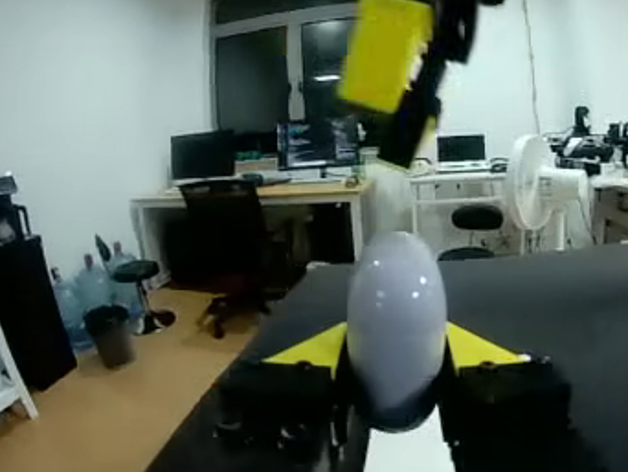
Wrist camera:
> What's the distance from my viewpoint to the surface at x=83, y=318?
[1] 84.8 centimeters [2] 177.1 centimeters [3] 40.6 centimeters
2
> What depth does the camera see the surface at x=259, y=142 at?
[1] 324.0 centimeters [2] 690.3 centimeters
1
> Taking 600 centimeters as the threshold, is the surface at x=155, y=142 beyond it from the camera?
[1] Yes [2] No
2
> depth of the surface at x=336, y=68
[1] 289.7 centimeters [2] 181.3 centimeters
1
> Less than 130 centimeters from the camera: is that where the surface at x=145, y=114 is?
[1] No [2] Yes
1
